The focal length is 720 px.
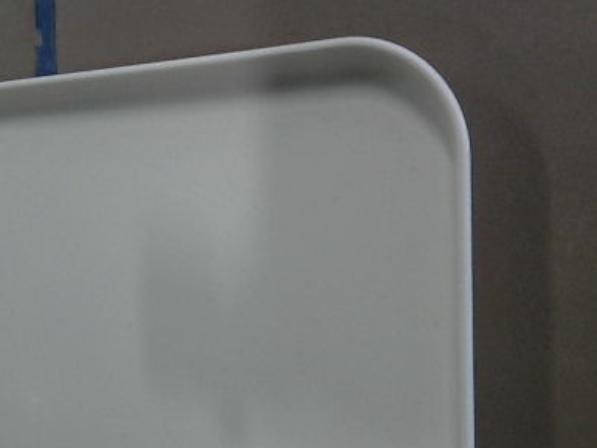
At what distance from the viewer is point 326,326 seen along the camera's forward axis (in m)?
0.212

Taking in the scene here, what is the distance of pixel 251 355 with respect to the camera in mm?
222

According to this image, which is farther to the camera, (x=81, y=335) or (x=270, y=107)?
(x=81, y=335)

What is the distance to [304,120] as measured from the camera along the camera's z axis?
0.711 feet

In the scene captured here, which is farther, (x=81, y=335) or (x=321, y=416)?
(x=81, y=335)

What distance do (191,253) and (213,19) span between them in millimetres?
77

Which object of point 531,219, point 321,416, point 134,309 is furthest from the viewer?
point 134,309

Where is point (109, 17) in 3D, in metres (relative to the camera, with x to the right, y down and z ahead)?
(-0.067, -0.073, 0.252)

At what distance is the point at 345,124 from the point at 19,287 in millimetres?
137

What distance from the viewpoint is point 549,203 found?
0.189m

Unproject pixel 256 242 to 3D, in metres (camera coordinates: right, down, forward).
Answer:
(-0.013, 0.006, 0.222)

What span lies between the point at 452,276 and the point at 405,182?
0.096 ft

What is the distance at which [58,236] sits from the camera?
0.837 ft

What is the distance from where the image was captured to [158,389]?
0.235 meters

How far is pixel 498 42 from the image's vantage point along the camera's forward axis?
19.6cm

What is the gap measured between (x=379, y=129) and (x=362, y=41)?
26 millimetres

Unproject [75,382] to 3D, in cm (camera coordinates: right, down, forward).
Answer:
(-7.7, 5.5, 25.0)

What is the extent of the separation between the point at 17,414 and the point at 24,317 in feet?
0.115

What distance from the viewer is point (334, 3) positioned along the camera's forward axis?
217 mm

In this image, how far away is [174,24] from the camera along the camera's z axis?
24.0 centimetres

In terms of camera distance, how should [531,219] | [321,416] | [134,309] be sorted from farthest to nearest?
[134,309], [321,416], [531,219]

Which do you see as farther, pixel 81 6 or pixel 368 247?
pixel 81 6

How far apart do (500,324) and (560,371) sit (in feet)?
0.062
